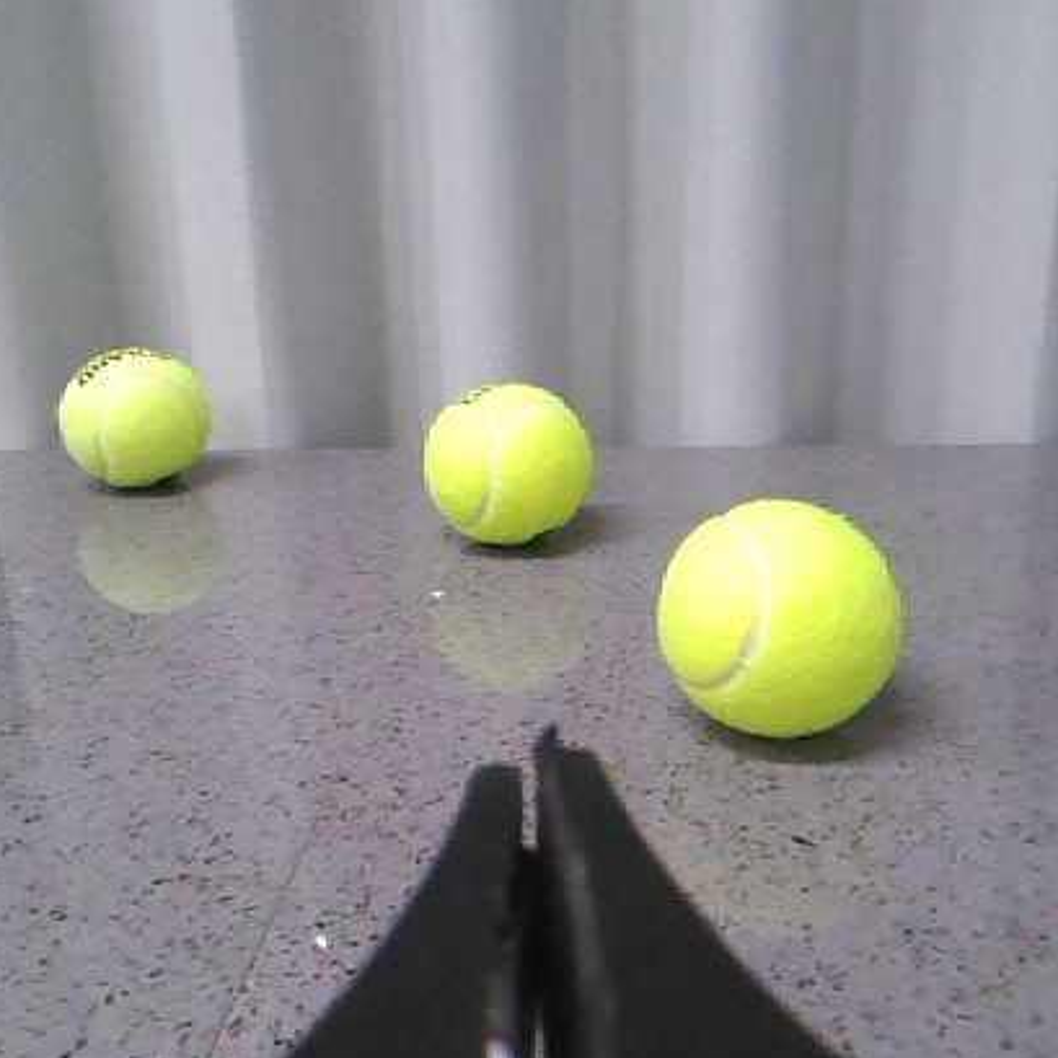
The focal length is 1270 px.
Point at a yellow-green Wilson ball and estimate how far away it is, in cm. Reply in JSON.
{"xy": [777, 616], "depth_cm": 33.3}
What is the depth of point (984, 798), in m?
0.33
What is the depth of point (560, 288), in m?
0.67
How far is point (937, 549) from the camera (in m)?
0.50
